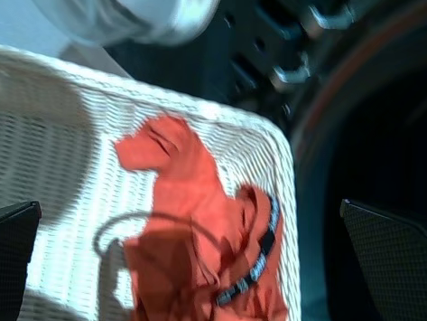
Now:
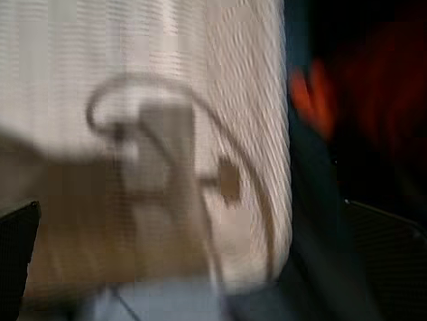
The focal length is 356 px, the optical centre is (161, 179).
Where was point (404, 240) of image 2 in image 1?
on the gripper
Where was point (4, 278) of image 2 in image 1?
on the gripper
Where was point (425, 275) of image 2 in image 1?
on the gripper
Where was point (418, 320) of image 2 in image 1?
on the gripper
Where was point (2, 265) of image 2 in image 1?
on the gripper
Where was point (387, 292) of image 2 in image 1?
on the gripper
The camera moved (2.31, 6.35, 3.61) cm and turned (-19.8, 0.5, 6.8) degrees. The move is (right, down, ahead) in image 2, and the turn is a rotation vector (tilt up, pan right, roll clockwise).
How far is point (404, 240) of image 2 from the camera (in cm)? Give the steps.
Match in image 1: it moves with the camera, so can't triangulate
Depth ≈ 8.0 cm
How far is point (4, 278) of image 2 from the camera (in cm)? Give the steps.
Match in image 1: it moves with the camera, so can't triangulate
Depth ≈ 8.5 cm
